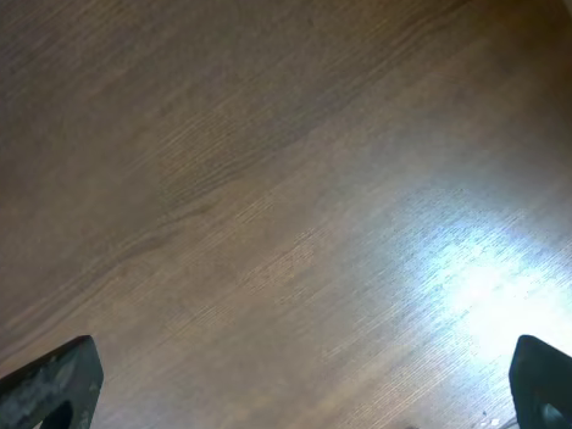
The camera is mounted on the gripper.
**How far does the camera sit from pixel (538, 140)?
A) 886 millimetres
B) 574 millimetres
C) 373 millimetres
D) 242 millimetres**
C

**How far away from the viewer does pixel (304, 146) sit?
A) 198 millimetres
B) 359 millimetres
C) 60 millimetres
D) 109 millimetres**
B

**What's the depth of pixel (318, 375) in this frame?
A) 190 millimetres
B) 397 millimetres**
B

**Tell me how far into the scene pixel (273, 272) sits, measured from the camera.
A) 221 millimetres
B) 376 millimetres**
B

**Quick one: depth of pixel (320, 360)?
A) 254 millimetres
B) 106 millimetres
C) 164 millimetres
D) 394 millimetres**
D

